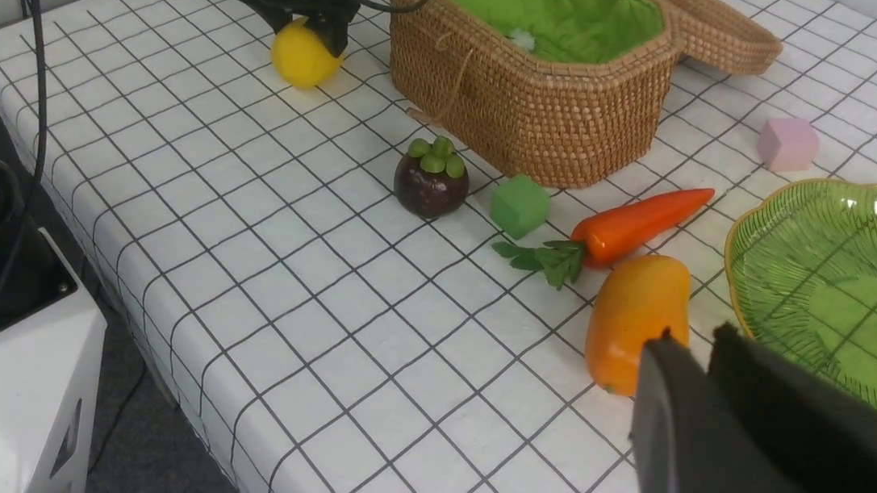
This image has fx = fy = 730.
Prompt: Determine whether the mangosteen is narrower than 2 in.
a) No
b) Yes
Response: a)

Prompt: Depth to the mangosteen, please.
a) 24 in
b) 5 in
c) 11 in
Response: a)

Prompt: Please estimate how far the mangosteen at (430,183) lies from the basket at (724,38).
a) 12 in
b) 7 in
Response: a)

